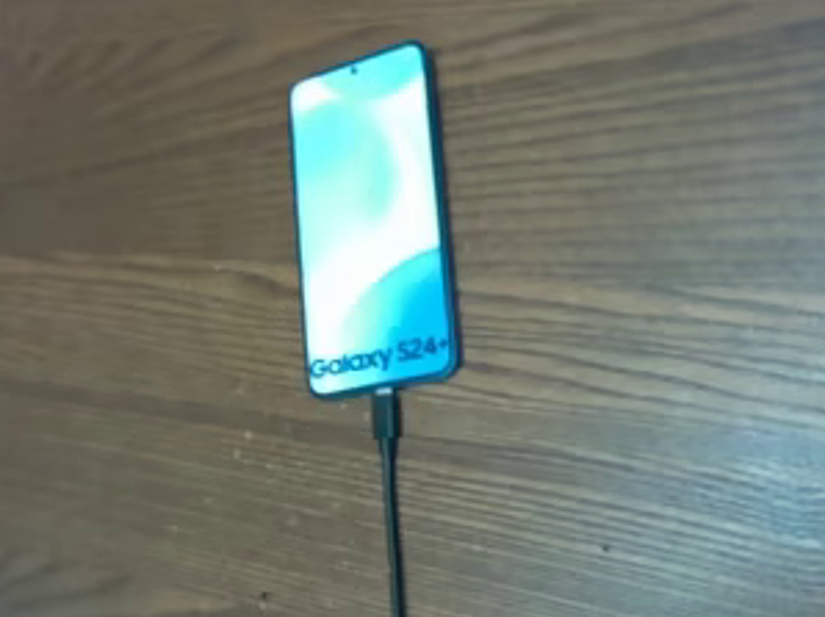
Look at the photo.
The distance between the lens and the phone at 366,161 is 0.41 m.
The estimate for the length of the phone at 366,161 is 0.16 m.
